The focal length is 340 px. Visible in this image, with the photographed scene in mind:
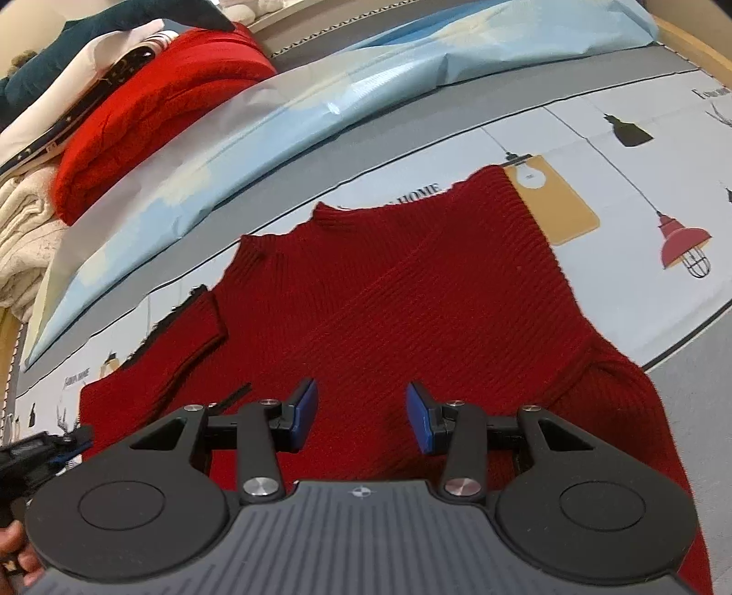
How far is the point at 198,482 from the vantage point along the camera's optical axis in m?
0.06

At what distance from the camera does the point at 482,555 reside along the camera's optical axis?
0.131 ft

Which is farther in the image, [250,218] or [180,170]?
[180,170]

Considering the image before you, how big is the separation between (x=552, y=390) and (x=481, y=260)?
0.12 meters

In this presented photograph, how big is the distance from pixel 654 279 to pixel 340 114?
0.45m

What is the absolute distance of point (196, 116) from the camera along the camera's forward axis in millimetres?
527

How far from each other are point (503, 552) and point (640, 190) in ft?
1.21

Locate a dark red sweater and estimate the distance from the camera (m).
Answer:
[389,293], 0.283 m

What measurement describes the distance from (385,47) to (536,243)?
54.7 cm

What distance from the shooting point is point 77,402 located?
0.45 meters

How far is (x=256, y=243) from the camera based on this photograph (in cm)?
37.7

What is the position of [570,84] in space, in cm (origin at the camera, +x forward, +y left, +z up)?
(35.2, -30.2, 32.6)

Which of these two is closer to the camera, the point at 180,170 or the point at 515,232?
the point at 515,232

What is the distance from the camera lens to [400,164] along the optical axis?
38.5cm

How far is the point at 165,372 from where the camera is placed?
34.8 centimetres

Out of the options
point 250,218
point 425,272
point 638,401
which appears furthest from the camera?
point 250,218

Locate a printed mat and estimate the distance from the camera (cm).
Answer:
[641,192], 24.8 cm

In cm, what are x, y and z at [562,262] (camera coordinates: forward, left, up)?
(25.6, -17.0, 3.9)

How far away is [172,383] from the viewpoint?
335mm
